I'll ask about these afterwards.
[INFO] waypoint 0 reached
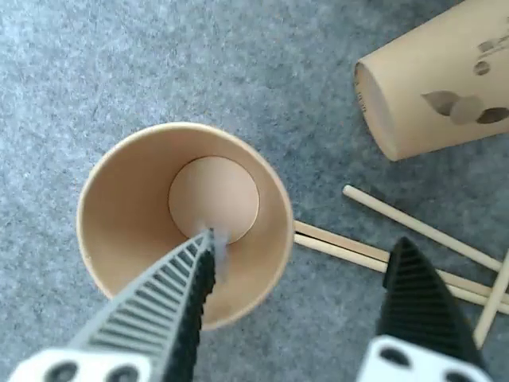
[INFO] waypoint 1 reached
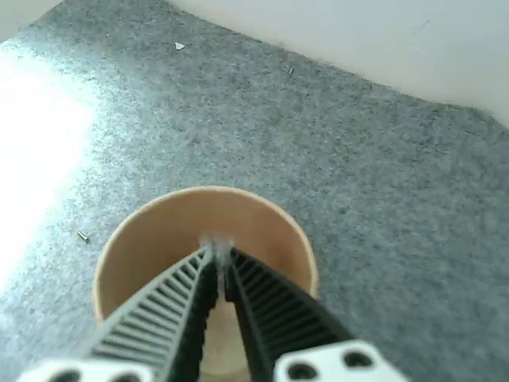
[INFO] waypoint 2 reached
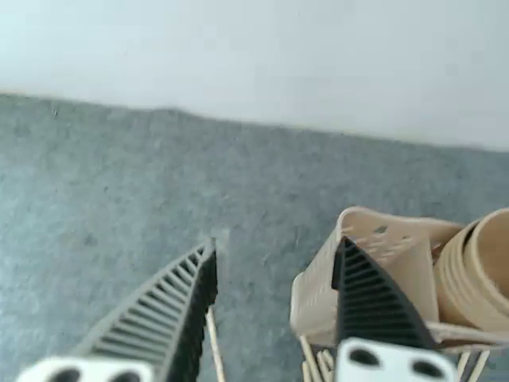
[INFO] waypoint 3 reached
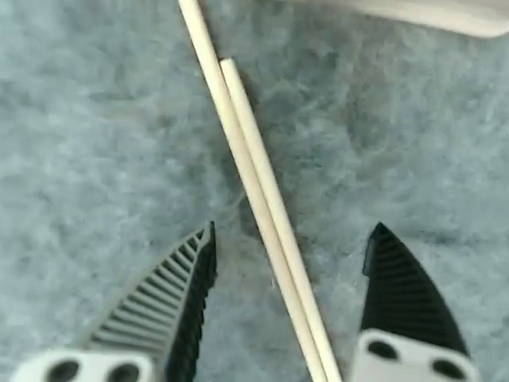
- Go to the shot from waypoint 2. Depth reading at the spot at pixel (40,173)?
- 41.3 centimeters
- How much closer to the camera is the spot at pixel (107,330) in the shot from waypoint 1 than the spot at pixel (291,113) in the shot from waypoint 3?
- 2.3 centimeters
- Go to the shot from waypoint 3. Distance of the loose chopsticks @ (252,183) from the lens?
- 11.6 centimeters
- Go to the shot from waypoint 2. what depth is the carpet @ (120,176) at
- 41.8 centimeters
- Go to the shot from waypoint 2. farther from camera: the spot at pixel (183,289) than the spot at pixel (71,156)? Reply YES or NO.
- NO
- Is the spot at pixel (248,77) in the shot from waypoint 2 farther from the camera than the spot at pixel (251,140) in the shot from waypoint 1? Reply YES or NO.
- YES
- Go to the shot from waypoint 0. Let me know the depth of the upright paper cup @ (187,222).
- 20.3 centimeters
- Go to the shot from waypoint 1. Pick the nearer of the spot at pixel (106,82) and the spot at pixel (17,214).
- the spot at pixel (17,214)
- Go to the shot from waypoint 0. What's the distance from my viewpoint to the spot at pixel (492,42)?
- 14.1 centimeters
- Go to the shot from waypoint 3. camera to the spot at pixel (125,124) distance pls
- 11.2 centimeters
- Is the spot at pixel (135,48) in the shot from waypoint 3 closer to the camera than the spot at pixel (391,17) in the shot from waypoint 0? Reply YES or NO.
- YES
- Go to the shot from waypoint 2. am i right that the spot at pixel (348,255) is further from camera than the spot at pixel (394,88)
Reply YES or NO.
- NO
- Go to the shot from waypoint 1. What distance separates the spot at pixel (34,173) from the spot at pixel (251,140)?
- 16.0 centimeters
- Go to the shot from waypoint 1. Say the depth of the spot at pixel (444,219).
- 25.5 centimeters
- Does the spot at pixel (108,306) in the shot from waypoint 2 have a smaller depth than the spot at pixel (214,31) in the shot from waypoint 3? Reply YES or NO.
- NO
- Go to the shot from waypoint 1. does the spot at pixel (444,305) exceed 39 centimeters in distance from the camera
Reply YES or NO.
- NO
